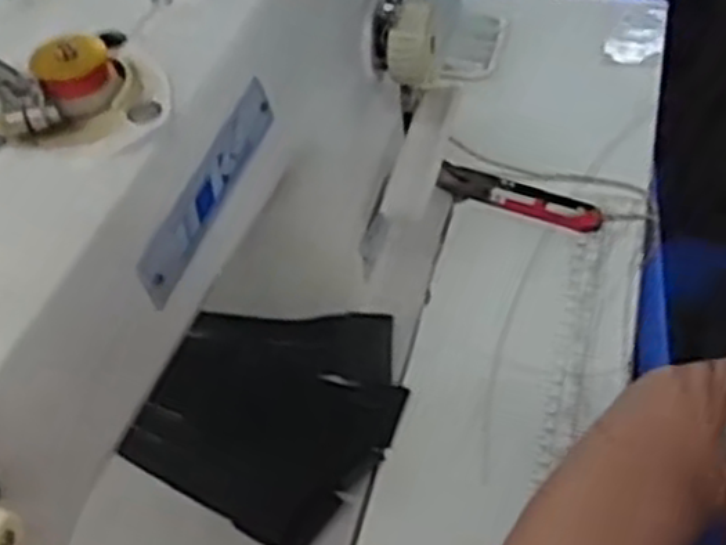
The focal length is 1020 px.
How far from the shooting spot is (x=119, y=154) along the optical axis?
0.330 metres

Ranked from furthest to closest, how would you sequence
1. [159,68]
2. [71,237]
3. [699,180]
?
1. [699,180]
2. [159,68]
3. [71,237]

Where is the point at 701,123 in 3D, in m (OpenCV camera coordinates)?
(0.293, -0.129, 0.874)

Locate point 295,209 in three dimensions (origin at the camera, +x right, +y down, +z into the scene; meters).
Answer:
(-0.035, -0.032, 0.531)

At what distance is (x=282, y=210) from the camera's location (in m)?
0.527

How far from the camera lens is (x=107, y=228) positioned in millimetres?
318

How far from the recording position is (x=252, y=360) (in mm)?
539

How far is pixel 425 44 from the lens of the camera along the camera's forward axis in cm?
50.7

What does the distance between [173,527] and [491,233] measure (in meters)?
0.253

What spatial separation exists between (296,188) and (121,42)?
173mm

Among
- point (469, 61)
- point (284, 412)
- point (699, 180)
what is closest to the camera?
point (284, 412)

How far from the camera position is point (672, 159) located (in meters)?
0.884

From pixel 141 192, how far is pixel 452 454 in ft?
0.758

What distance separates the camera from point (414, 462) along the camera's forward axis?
49.6cm

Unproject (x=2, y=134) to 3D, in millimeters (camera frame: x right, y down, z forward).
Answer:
(-117, -45, 339)

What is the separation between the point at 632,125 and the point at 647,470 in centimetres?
30.9

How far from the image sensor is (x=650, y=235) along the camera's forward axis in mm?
593

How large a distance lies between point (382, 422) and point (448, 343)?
0.058m

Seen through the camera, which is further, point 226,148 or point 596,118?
point 596,118

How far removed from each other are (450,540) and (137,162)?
0.237 m

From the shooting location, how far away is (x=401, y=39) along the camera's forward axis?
19.61 inches

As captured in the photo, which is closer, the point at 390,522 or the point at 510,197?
the point at 390,522
